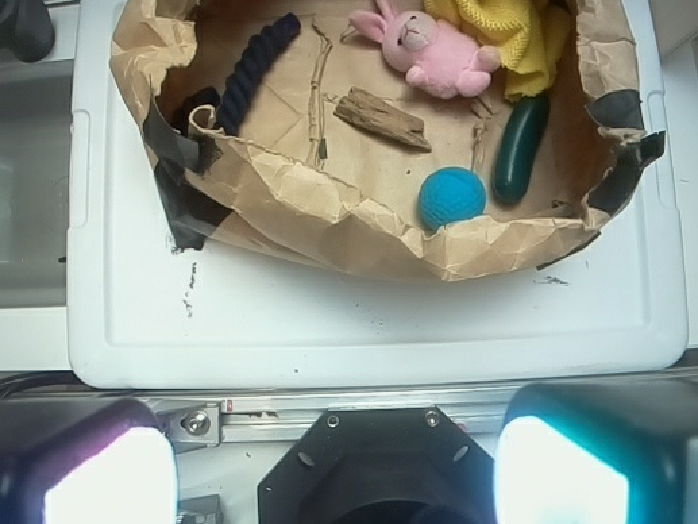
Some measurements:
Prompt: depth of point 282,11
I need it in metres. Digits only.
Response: 0.30

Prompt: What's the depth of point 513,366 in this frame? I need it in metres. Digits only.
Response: 0.29

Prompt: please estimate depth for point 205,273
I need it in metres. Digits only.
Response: 0.29

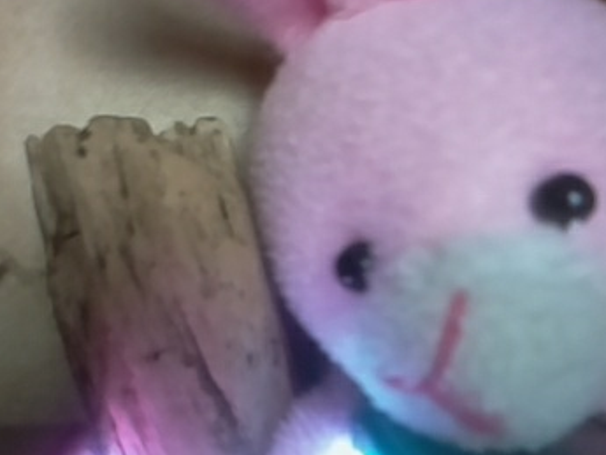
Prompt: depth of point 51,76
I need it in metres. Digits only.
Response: 0.05

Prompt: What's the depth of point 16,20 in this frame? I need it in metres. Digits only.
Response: 0.05

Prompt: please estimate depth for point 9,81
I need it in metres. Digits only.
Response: 0.05

